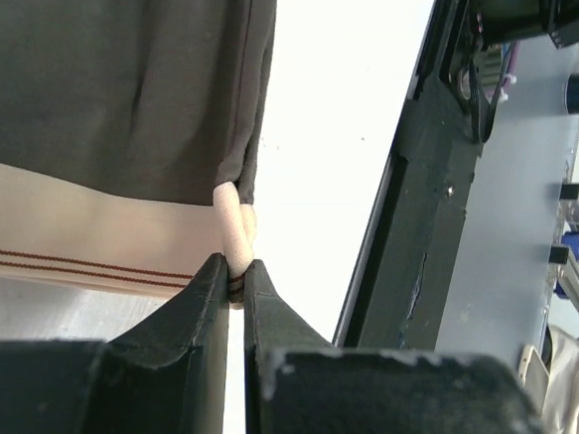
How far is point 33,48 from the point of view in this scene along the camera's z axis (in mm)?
140

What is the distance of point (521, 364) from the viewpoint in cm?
64.9

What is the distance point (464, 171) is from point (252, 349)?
43.3cm

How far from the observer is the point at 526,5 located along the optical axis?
402mm

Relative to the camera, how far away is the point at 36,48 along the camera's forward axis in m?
0.141

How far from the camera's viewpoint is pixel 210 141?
16.4 centimetres

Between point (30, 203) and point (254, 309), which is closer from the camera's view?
point (254, 309)

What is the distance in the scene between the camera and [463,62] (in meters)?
0.427

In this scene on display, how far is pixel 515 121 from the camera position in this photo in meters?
0.573

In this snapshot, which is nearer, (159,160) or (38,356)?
(38,356)

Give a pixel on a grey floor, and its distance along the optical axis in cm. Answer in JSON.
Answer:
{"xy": [519, 222], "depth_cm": 61.9}

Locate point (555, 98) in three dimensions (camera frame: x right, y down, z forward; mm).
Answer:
(422, -188, 717)

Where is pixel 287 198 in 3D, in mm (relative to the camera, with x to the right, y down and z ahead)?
(-2, -11, 262)

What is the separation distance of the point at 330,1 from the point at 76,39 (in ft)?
0.598

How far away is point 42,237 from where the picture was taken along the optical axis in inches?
5.64

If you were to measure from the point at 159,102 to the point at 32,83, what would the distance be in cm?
4.5

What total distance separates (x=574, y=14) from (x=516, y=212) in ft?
0.949

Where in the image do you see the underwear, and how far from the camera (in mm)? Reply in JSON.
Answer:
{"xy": [72, 83], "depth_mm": 150}

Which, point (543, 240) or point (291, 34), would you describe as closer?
point (291, 34)
